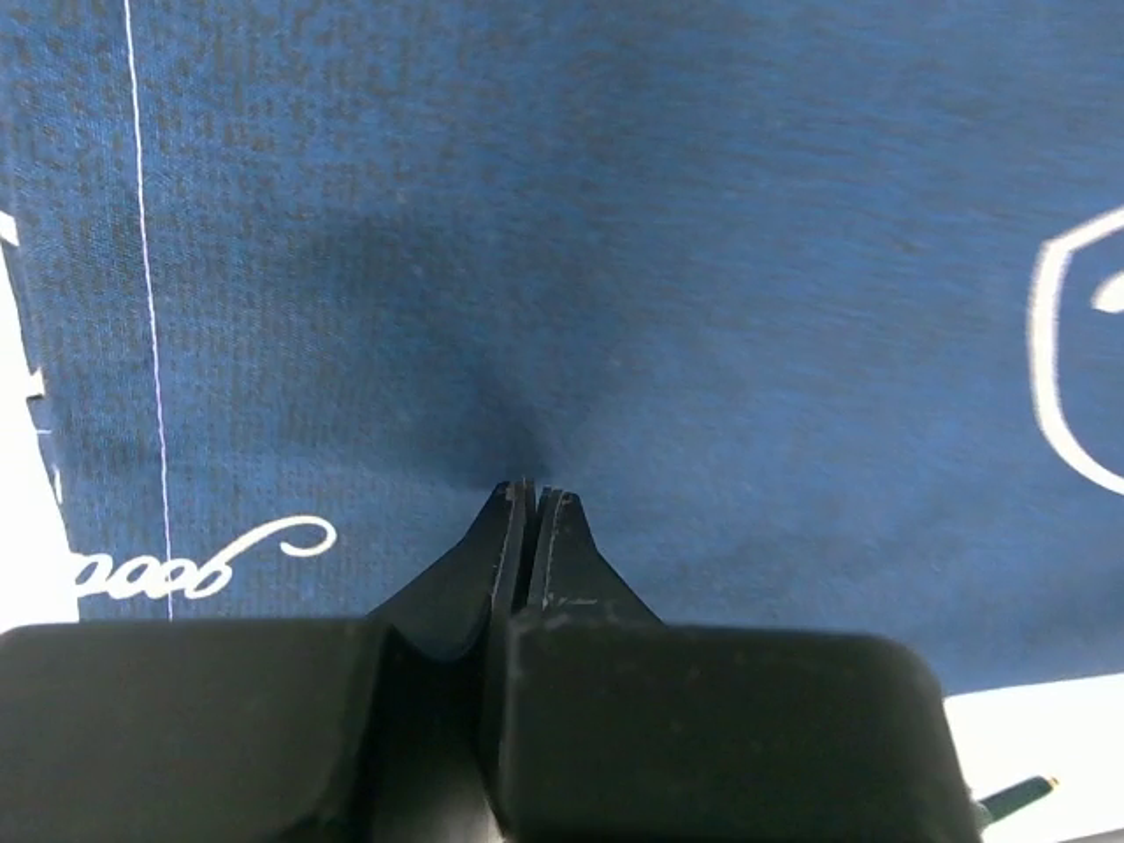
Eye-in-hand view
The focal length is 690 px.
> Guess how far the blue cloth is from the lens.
14.0 centimetres
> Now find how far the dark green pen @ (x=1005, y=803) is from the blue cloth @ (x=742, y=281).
39.2 centimetres
